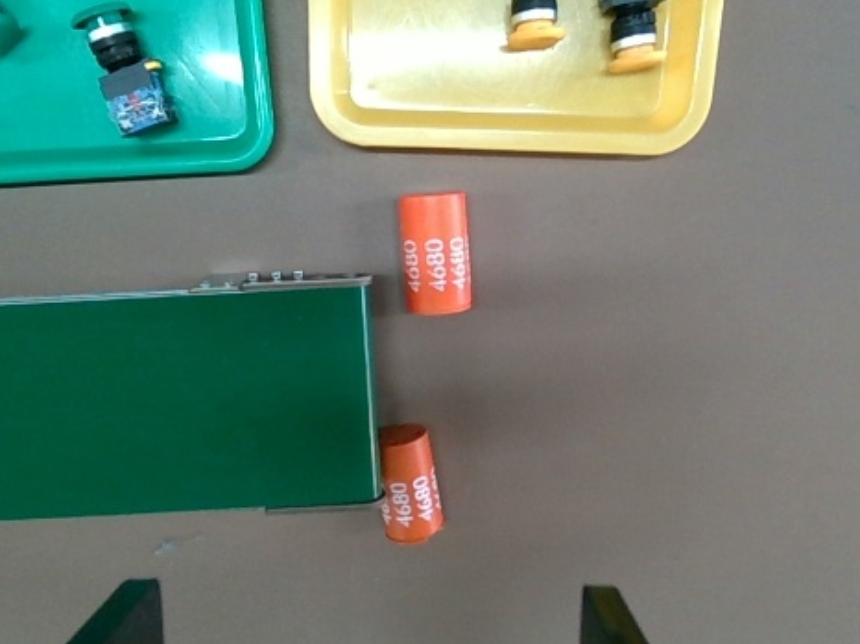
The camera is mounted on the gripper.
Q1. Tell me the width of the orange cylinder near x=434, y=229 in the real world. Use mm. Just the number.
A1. 45

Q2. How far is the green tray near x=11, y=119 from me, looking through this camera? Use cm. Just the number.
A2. 48.6

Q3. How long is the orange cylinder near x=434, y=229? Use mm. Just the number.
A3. 80

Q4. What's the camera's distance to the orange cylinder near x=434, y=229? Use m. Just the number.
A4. 0.472

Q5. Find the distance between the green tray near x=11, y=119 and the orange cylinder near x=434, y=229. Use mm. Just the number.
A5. 301

